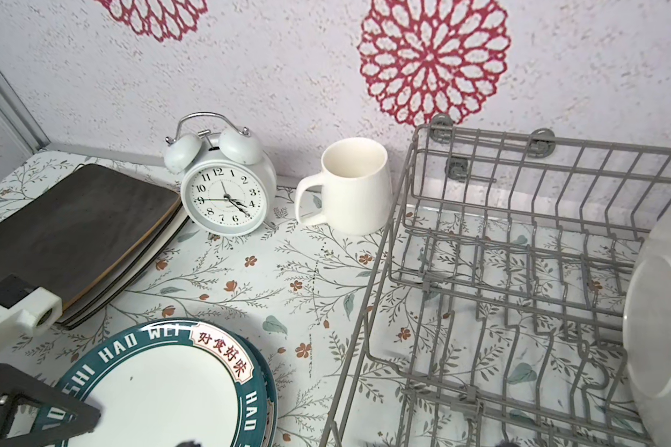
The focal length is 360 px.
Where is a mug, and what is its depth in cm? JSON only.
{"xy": [354, 182], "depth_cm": 41.4}
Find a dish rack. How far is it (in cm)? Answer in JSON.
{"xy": [483, 345], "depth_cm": 37.1}
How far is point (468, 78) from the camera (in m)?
0.423
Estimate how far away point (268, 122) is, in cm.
54.4
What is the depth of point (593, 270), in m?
0.419
